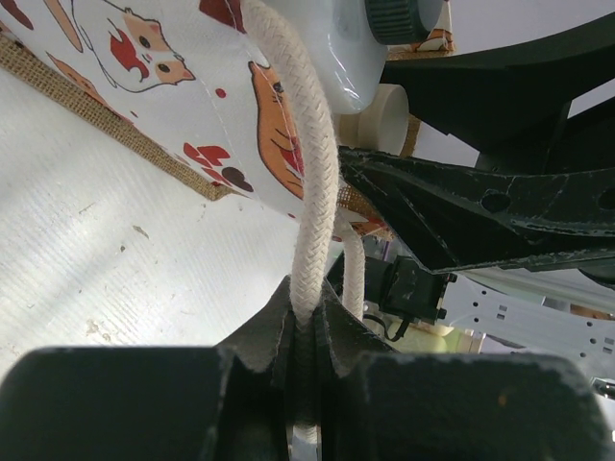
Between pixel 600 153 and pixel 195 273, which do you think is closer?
pixel 600 153

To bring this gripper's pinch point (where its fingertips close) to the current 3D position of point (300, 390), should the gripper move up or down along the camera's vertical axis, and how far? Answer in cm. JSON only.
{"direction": "down", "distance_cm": 2.2}

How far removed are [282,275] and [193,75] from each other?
0.314 m

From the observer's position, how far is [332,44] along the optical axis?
0.102m

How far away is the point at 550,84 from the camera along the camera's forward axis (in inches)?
5.87

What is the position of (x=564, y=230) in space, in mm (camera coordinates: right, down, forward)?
(79, -1, 114)

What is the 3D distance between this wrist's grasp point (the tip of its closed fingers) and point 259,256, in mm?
228

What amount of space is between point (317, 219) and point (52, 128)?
174mm

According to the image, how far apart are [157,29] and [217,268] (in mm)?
238

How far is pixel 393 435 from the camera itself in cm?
3.4

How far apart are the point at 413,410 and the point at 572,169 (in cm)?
15.2

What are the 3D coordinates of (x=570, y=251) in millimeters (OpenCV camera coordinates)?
(85, 5, 120)

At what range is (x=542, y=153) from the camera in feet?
0.529

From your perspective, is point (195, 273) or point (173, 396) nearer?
point (173, 396)

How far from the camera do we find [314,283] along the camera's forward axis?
102 millimetres

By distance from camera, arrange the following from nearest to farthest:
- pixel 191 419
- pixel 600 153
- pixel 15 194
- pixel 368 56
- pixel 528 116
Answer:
pixel 191 419, pixel 368 56, pixel 600 153, pixel 528 116, pixel 15 194

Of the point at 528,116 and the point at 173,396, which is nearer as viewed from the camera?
the point at 173,396

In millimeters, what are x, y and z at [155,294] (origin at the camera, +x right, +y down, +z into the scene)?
(-112, 44, 276)

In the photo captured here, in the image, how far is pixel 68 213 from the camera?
210 millimetres

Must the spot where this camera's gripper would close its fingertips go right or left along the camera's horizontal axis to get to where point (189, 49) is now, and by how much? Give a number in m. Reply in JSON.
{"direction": "left", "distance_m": 0.035}

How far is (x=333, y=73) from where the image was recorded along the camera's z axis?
0.109 m

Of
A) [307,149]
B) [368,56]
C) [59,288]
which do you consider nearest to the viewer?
[307,149]

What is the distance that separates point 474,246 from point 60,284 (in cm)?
22.2

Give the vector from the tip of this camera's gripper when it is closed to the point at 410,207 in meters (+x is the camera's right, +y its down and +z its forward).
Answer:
(0.046, -0.030, 0.020)

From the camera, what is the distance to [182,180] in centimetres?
26.6

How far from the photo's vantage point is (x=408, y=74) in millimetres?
178

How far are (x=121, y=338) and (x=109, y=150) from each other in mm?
128
